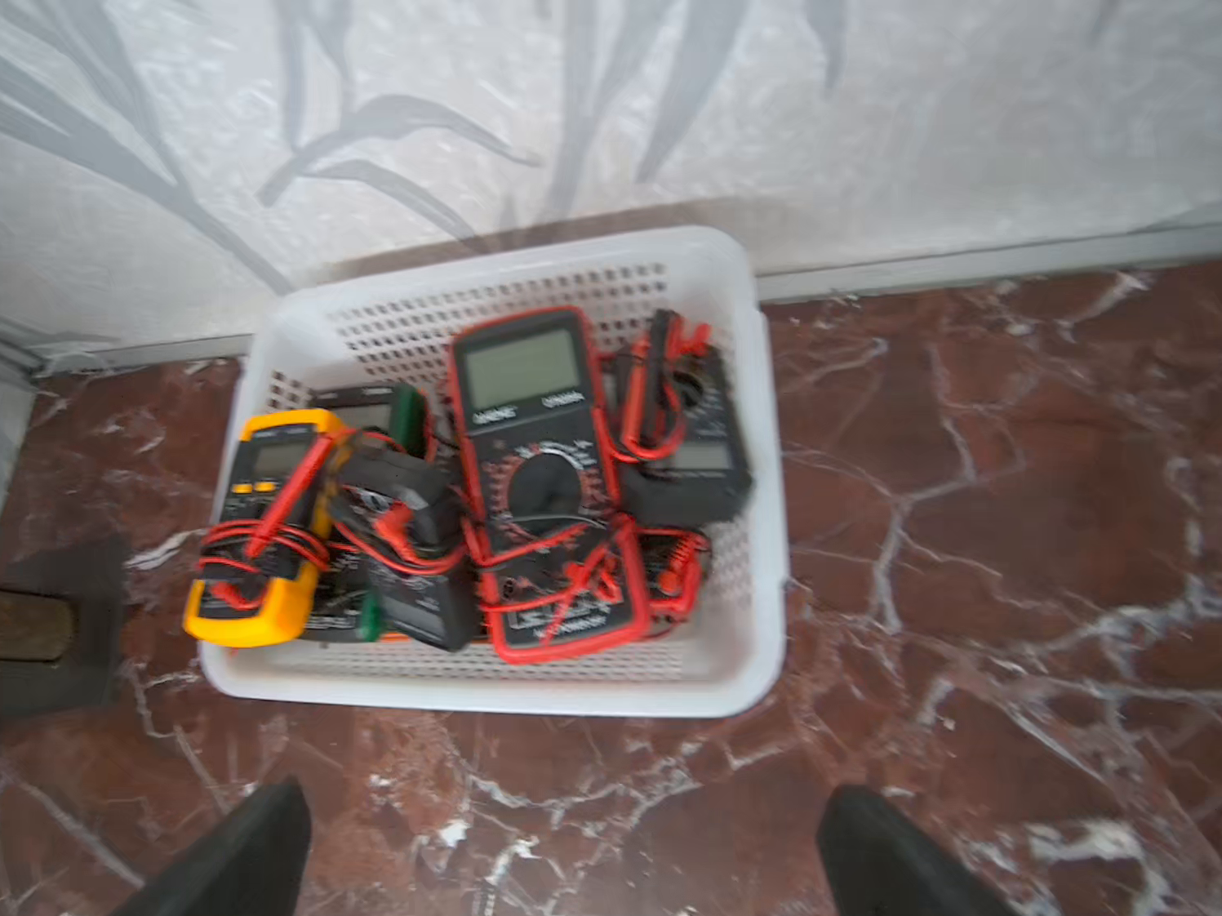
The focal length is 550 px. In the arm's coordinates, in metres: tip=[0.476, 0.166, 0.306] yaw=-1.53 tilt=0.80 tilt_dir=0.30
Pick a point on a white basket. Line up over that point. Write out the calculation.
White basket: at (352, 331)
Going straight down, the gripper lands at: (663, 722)
Offset right in the picture ≈ -0.226 m
Offset up in the picture ≈ 0.253 m
Picture right, in the arm's axes = (cos(yaw), sin(yaw)) = (cos(-1.53), sin(-1.53)) = (0.041, -0.999)
Picture up, in the arm's axes = (-sin(yaw), cos(yaw)) = (0.999, 0.041)
Move = offset right * picture right + offset up * picture up = -0.226 * (0.041, -0.999) + 0.253 * (0.999, 0.041) = (0.243, 0.236) m
New position = tip + move = (0.476, 0.166) + (0.243, 0.236) = (0.719, 0.402) m
Length of the move = sqrt(0.243^2 + 0.236^2) = 0.339 m
Lined up before moving (within 0.02 m)? 0.339 >= 0.02, so no
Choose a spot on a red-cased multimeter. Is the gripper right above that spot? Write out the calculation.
Red-cased multimeter: at (564, 586)
Going straight down, the gripper lands at: (663, 722)
Offset right in the picture ≈ -0.048 m
Offset up in the picture ≈ 0.062 m
Picture right, in the arm's axes = (cos(yaw), sin(yaw)) = (cos(-1.53), sin(-1.53)) = (0.041, -0.999)
Picture up, in the arm's axes = (-sin(yaw), cos(yaw)) = (0.999, 0.041)
Move = offset right * picture right + offset up * picture up = -0.048 * (0.041, -0.999) + 0.062 * (0.999, 0.041) = (0.060, 0.050) m
New position = tip + move = (0.476, 0.166) + (0.060, 0.050) = (0.536, 0.216) m
Length of the move = sqrt(0.060^2 + 0.050^2) = 0.078 m
Lined up (within 0.02 m)? 0.078 >= 0.02, so no
